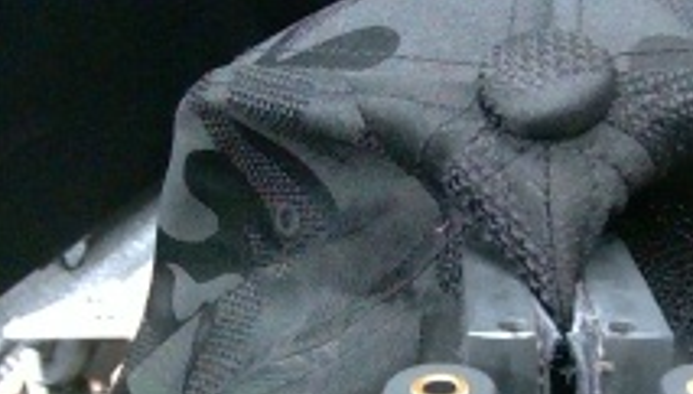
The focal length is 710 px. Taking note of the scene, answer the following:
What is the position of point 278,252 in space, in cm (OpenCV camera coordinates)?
(-1.4, 1.2, 15.9)

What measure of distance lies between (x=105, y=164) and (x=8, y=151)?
0.674 ft

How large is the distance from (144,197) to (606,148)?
178.7 centimetres

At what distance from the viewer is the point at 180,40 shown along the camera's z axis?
5.544ft

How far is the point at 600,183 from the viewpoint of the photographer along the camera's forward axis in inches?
3.96

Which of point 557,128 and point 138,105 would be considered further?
point 138,105

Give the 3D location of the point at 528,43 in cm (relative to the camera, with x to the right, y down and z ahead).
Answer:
(3.2, -2.7, 12.0)

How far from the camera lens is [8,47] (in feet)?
4.780

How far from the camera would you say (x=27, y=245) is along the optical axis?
1.632m

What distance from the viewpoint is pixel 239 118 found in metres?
0.147

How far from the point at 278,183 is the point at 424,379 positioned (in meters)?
0.078

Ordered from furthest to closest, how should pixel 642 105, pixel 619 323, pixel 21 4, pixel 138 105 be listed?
pixel 138 105
pixel 21 4
pixel 642 105
pixel 619 323

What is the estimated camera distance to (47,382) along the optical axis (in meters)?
0.465

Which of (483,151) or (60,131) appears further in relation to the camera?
(60,131)

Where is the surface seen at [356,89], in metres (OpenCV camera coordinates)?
(0.002, -0.020, 0.132)

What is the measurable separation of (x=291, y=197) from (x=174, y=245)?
3.6 cm

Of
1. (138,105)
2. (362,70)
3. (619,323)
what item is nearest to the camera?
(619,323)

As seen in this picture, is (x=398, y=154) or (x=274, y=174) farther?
(x=274, y=174)

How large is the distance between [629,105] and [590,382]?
46 millimetres

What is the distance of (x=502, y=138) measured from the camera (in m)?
0.109

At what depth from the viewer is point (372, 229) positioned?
137 millimetres

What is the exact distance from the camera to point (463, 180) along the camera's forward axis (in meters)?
0.108

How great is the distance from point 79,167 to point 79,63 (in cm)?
22.6
